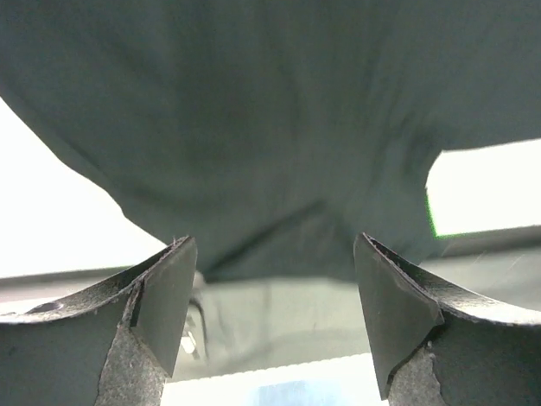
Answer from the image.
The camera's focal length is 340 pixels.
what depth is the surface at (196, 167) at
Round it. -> 9 inches
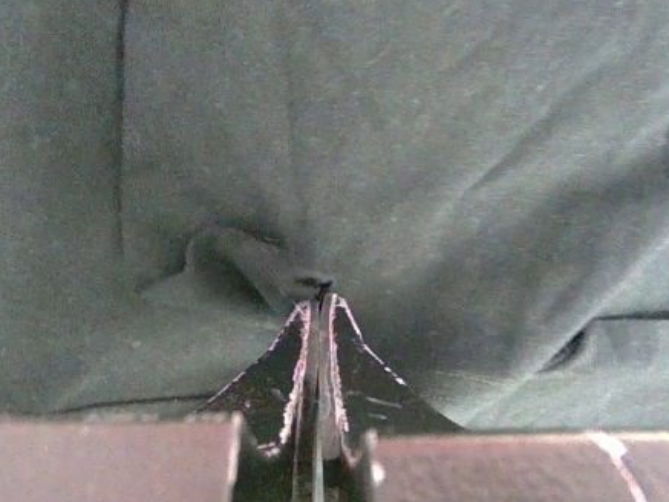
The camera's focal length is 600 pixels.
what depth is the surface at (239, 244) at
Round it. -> 6 inches
